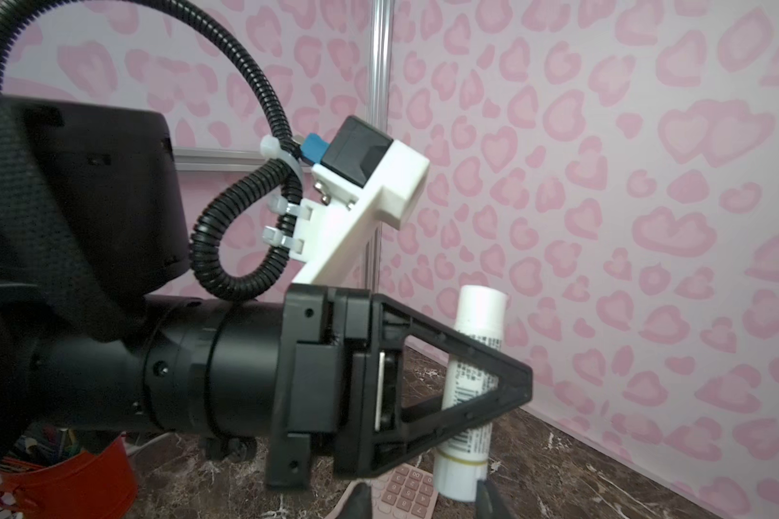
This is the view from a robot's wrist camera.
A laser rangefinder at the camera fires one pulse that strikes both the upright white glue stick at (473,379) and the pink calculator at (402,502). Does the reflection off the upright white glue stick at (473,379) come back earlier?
yes
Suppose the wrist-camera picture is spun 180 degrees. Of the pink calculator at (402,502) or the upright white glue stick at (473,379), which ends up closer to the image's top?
the pink calculator
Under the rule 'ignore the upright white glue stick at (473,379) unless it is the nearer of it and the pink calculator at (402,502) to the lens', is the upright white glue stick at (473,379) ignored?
no
